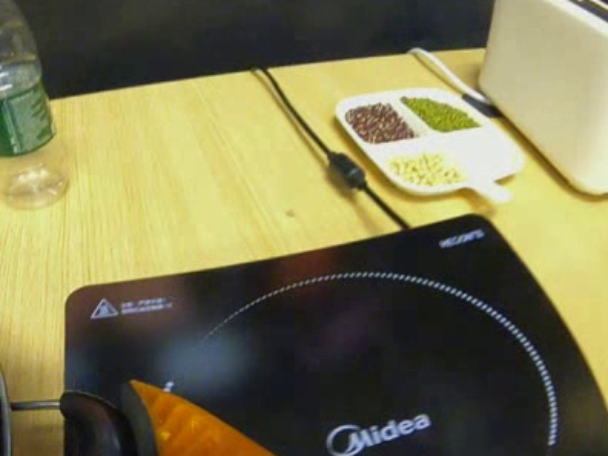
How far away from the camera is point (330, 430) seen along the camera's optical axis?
0.699 ft

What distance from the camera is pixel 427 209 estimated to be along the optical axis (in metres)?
0.409

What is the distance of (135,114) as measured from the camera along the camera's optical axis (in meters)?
0.485

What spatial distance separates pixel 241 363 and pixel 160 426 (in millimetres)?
115

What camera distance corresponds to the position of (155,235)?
1.171 feet

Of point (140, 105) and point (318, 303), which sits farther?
point (140, 105)

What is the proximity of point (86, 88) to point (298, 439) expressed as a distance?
0.562m

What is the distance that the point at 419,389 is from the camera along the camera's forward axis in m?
0.234

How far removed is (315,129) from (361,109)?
0.185 feet

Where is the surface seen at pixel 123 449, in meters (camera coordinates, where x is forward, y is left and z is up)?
(0.112, 0.039, -0.067)

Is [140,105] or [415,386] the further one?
[140,105]

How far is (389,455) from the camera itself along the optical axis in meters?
0.206

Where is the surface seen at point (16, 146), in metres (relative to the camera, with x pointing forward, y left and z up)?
(0.309, 0.207, 0.067)

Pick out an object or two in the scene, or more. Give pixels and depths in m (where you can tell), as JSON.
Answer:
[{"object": "water bottle", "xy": [0, 79]}, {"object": "white box-shaped appliance", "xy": [579, 79]}, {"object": "black cable", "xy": [310, 140]}, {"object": "black induction cooktop", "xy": [387, 363], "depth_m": 0.243}]

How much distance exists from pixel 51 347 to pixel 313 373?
165 mm

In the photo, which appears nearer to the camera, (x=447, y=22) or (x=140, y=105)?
(x=140, y=105)

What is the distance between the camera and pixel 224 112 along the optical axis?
499 mm

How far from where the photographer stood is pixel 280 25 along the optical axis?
62.8cm
